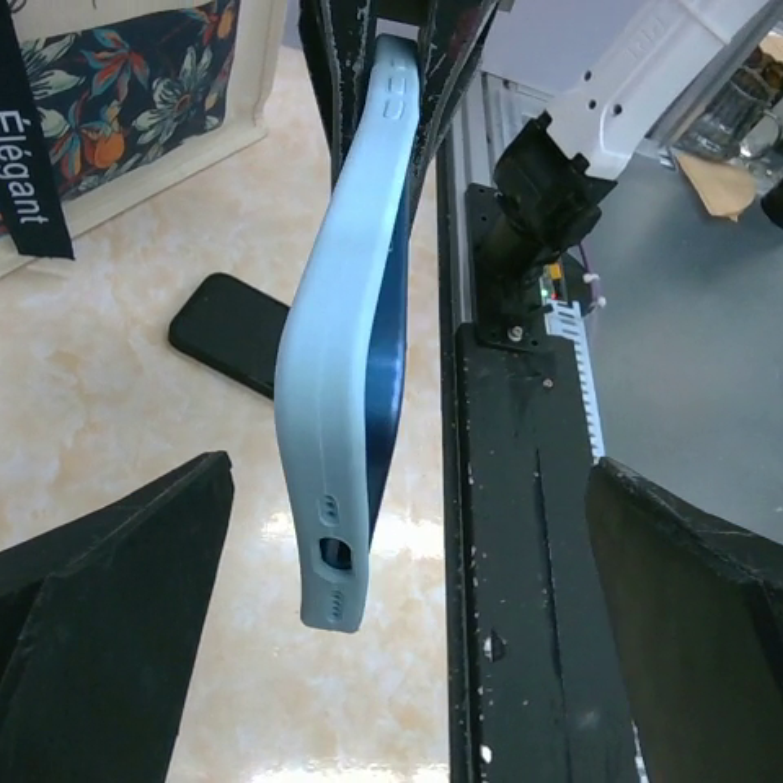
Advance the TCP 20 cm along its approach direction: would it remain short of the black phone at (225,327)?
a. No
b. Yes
b
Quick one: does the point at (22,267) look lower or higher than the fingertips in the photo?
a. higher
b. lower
a
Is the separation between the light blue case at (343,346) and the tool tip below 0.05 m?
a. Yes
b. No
b
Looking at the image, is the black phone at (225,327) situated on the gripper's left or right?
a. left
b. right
a
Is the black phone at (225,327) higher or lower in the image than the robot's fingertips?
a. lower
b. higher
b
